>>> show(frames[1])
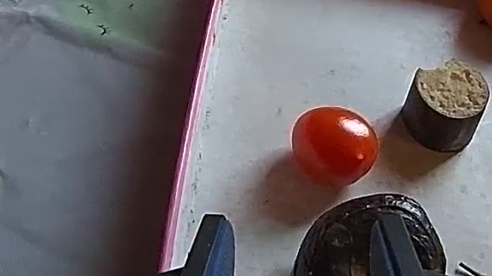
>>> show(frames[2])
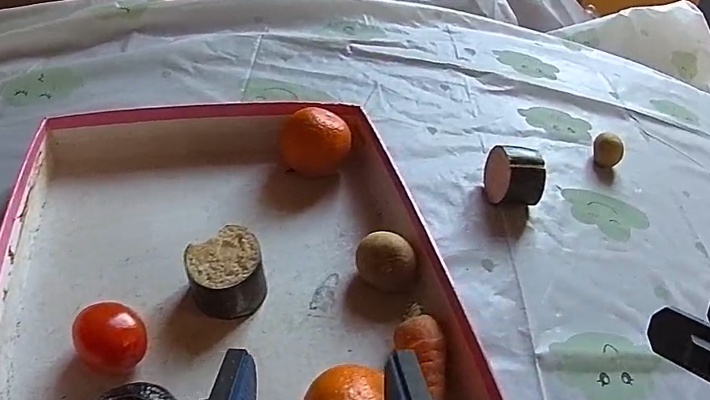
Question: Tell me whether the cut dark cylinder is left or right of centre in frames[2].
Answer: left

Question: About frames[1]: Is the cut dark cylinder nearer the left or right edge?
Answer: right

